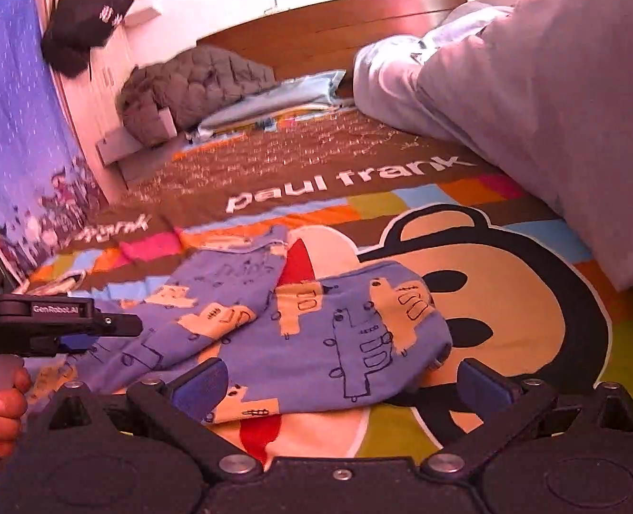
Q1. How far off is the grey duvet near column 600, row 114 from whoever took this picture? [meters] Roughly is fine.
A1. The grey duvet near column 600, row 114 sits about 0.15 m away.

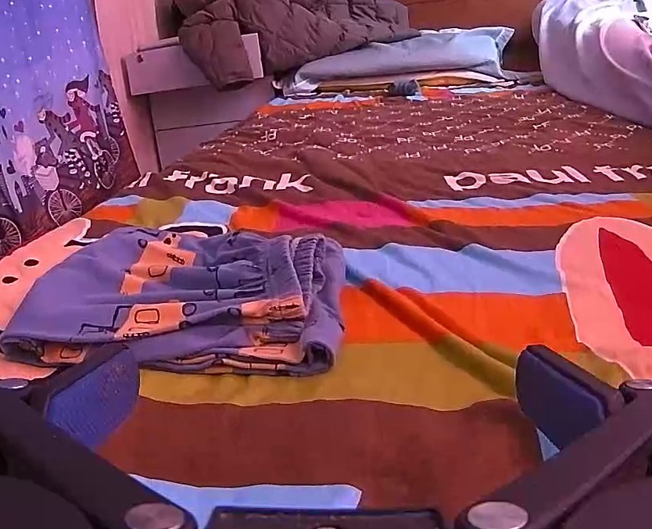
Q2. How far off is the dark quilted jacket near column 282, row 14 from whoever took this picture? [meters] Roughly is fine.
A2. The dark quilted jacket near column 282, row 14 sits about 1.54 m away.

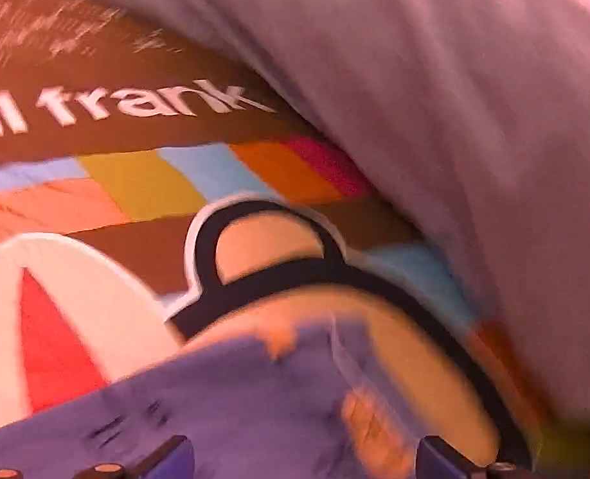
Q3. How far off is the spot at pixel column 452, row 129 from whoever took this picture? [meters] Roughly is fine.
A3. The spot at pixel column 452, row 129 sits about 0.29 m away.

